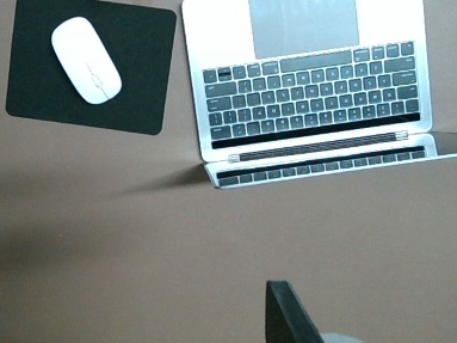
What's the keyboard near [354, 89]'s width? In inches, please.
about 3.9 inches
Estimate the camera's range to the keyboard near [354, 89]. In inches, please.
about 23.3 inches
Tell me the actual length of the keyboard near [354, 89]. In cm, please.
about 27.2 centimeters
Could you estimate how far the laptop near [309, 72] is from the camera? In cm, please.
about 58.9 centimeters
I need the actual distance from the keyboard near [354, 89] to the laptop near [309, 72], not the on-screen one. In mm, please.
about 63 millimeters
